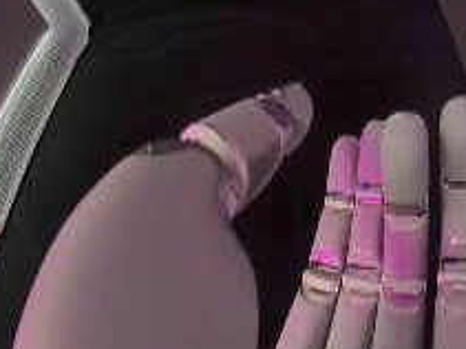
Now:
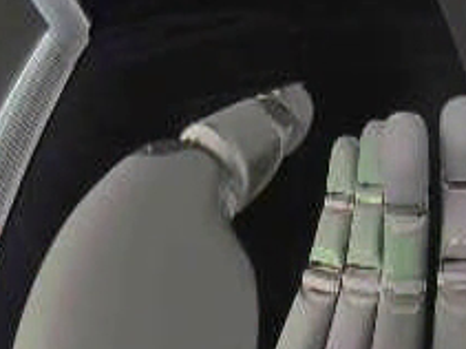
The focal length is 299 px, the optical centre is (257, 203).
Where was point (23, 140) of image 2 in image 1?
[23, 140]
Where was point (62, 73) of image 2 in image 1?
[62, 73]
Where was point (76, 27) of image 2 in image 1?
[75, 27]
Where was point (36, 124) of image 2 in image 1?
[36, 124]
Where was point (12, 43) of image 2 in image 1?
[11, 43]
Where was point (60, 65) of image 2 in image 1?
[60, 65]
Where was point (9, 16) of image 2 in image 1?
[9, 16]
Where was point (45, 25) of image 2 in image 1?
[45, 25]
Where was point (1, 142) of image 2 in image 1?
[1, 142]
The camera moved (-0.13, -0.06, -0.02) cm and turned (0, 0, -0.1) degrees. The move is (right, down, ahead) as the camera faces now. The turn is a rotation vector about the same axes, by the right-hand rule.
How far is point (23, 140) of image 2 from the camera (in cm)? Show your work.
Match in image 1: (23, 140)
Lens distortion: too large to triangulate
Depth by eye ≈ 114.6 cm
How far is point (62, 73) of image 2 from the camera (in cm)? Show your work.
Match in image 1: (62, 73)
Lens distortion: too large to triangulate
Depth by eye ≈ 133.0 cm
